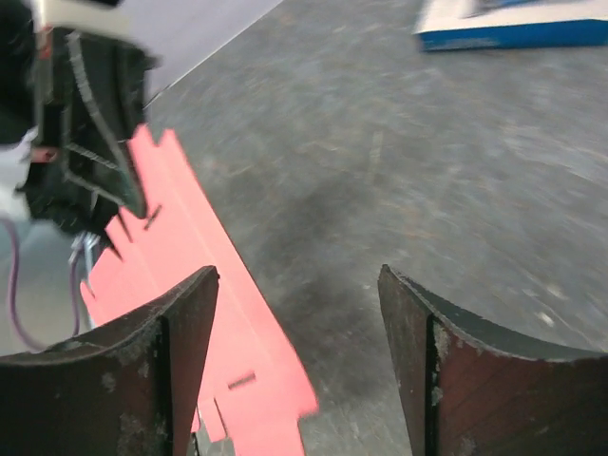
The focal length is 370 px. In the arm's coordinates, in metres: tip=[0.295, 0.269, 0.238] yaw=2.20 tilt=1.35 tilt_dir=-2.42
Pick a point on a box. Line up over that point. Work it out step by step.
Box: pixel (545, 23)
Where the gripper would land: (396, 347)
Error right in the picture ~ 0.191 m
Error up in the picture ~ 0.286 m
Picture right, in the arm's axes = (cos(yaw), sin(yaw)) = (cos(2.20), sin(2.20)) = (-0.589, 0.808)
Picture up, in the arm's axes = (-sin(yaw), cos(yaw)) = (-0.808, -0.589)
Move = error right * picture right + error up * picture up = 0.191 * (-0.589, 0.808) + 0.286 * (-0.808, -0.589) = (-0.344, -0.014) m
Target = tip + move = (0.295, 0.269) + (-0.344, -0.014) = (-0.049, 0.255) m
Length of the move = sqrt((-0.344)**2 + (-0.014)**2) = 0.344 m
Lined up before the move (within 0.02 m)? 0.344 >= 0.02, so no
